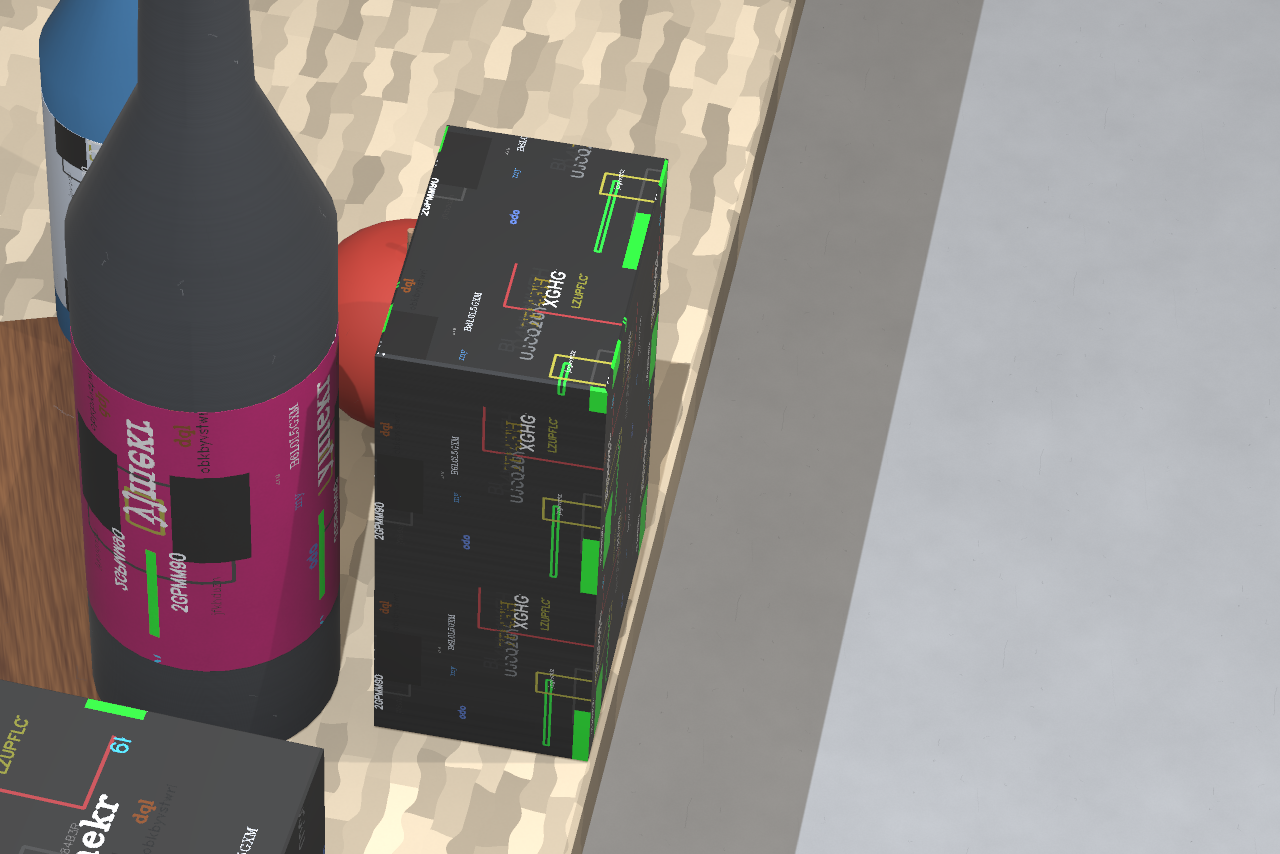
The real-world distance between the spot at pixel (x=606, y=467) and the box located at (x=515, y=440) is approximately 0.1 feet.
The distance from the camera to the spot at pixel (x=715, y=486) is 8.9 feet.
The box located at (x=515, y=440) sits 4.4 feet from the camera.
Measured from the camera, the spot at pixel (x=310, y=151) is 5.3 feet away.
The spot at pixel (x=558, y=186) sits 4.5 feet from the camera.
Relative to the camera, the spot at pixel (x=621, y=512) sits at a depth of 4.6 feet.
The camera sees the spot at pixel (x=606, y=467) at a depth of 4.4 feet.
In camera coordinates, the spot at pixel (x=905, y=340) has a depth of 9.2 feet.
